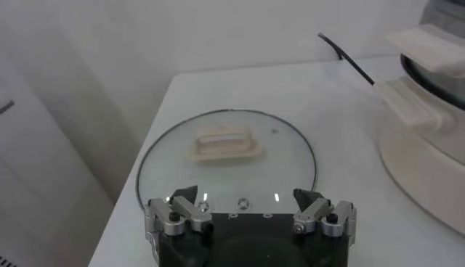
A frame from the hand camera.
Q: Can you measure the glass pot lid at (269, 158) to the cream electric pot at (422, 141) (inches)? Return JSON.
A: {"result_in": 7.5}
